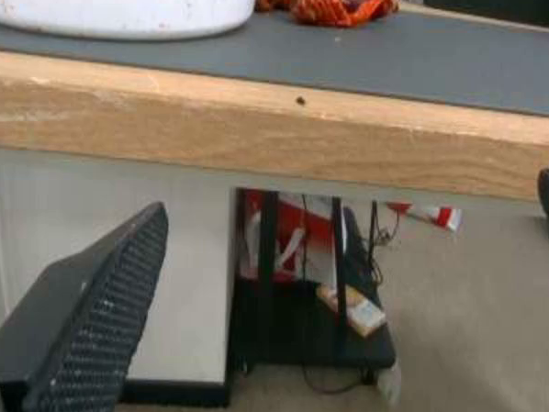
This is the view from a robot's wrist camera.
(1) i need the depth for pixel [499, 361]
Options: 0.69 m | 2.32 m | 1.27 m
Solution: 1.27 m
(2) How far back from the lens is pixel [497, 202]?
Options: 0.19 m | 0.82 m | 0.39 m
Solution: 0.19 m
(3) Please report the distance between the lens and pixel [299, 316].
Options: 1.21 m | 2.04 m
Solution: 1.21 m
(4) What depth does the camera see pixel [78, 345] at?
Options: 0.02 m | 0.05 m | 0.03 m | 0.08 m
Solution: 0.08 m
